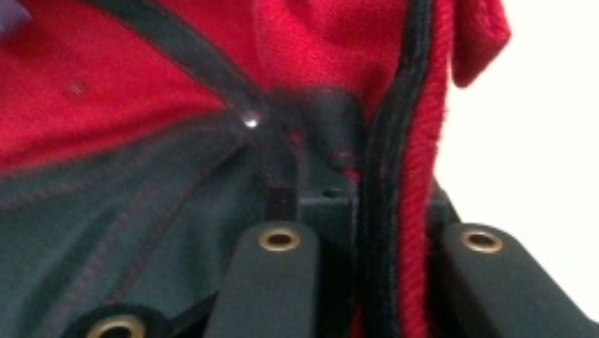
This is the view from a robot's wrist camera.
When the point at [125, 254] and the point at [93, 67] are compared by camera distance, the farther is the point at [93, 67].
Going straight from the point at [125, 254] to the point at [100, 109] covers 60mm.
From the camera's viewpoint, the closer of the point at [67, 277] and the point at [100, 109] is the point at [67, 277].
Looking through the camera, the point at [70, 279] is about 164mm away.
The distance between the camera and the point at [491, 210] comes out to 187mm.
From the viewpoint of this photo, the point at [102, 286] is 163mm away.
